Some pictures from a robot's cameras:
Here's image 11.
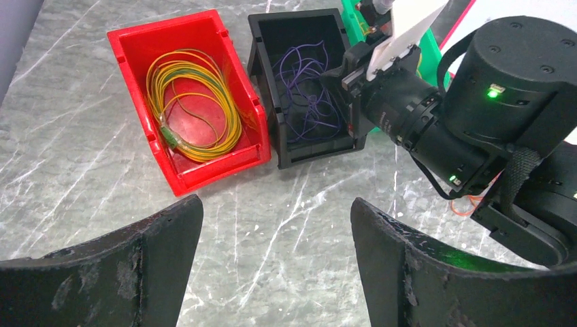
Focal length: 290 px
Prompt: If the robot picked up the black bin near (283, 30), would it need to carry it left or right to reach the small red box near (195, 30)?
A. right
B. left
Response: B. left

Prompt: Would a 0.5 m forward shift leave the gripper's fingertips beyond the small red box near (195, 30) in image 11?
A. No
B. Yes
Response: B. Yes

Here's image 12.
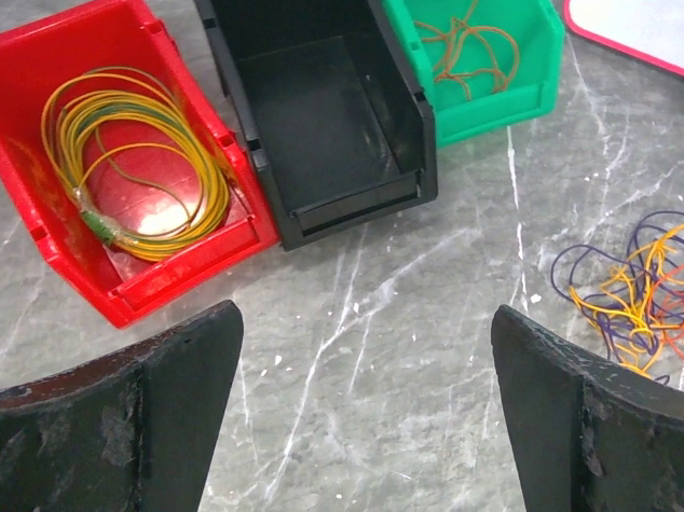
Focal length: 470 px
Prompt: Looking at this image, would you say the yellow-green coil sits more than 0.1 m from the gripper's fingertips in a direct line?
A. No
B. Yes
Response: B. Yes

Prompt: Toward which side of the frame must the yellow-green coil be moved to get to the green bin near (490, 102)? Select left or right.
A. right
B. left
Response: A. right

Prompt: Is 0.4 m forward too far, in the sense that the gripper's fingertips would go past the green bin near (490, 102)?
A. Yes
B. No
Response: A. Yes

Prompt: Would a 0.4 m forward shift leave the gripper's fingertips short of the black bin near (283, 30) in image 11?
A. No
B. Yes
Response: A. No

